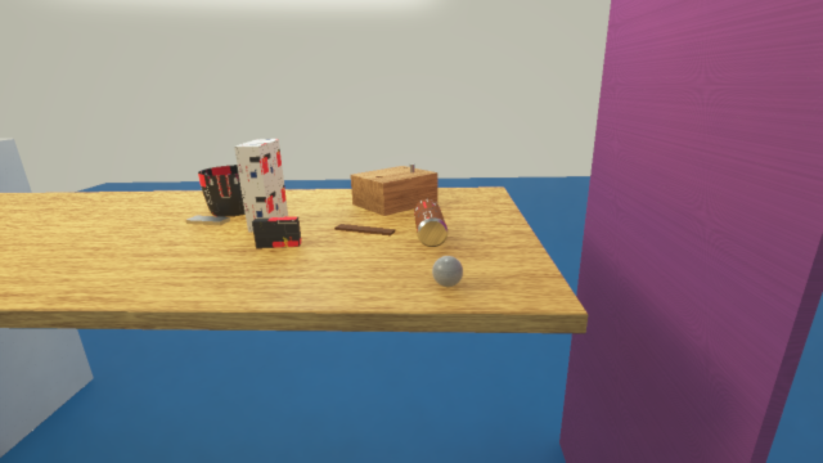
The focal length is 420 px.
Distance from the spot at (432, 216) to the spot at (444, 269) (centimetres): 17
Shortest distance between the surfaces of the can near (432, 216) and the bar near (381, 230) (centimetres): 4
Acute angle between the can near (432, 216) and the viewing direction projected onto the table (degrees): 2
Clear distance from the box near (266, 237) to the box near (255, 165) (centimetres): 7
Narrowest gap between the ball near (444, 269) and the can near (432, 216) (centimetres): 12
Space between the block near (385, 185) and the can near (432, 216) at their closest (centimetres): 9
